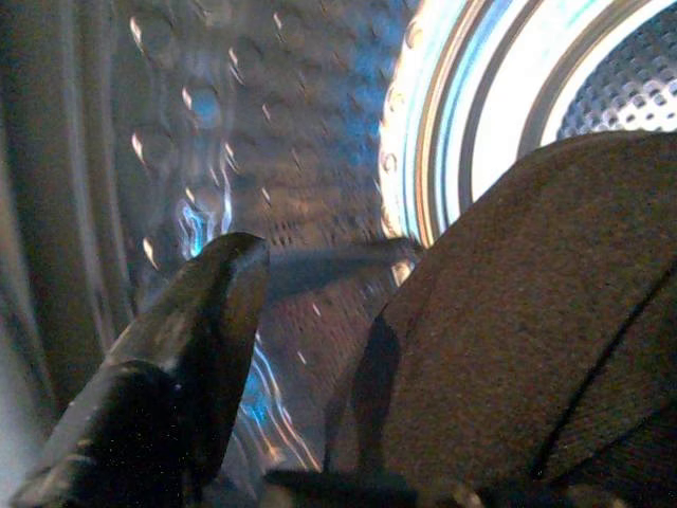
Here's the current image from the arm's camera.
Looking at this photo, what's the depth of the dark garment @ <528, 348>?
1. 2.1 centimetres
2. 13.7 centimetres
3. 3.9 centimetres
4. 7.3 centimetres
4.
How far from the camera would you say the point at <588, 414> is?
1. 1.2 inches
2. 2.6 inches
2.
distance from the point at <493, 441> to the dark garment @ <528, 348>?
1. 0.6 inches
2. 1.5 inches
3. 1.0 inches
1.
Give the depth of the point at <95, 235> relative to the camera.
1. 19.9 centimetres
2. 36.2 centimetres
1.
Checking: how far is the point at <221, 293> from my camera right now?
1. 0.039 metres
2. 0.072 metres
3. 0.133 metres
2.
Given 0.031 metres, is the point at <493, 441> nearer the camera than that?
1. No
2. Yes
1.
